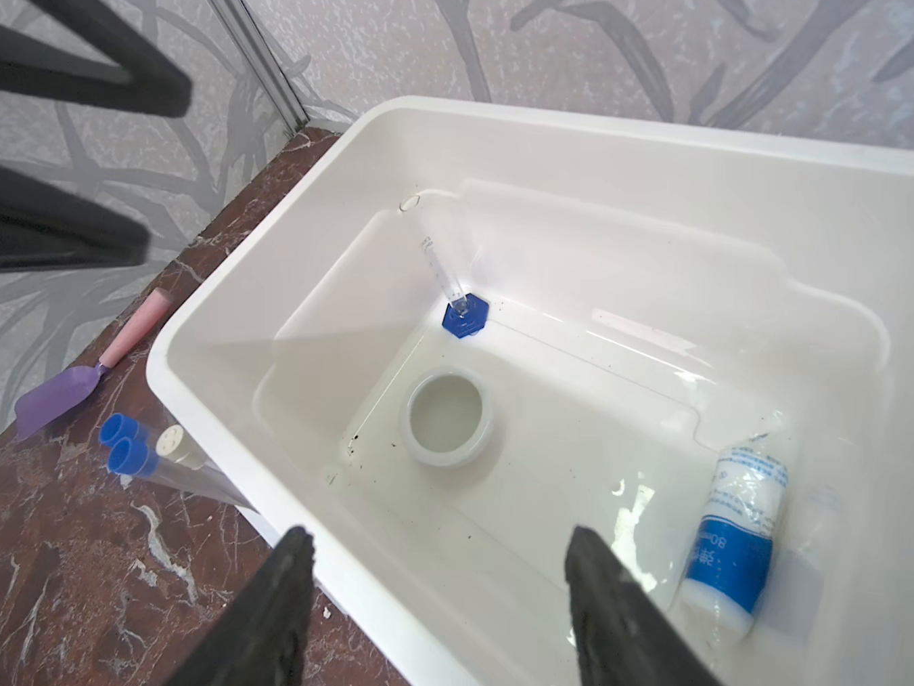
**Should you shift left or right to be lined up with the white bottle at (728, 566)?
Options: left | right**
right

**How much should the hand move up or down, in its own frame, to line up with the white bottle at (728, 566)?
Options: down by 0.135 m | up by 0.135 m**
down by 0.135 m

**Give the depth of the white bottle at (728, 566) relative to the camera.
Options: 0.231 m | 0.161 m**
0.231 m

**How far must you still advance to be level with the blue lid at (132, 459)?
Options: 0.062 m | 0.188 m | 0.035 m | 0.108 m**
0.108 m

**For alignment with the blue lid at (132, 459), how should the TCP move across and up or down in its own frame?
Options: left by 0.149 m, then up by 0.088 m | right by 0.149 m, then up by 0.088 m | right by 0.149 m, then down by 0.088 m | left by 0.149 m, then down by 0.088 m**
left by 0.149 m, then down by 0.088 m

